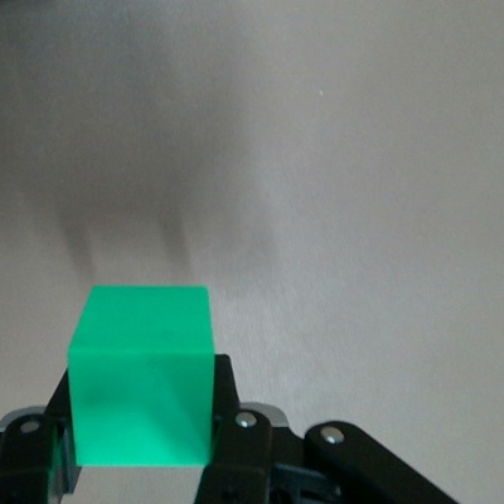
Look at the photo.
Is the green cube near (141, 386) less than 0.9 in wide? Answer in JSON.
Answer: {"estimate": false}
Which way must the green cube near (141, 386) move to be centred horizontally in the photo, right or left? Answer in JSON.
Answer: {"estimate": "right"}
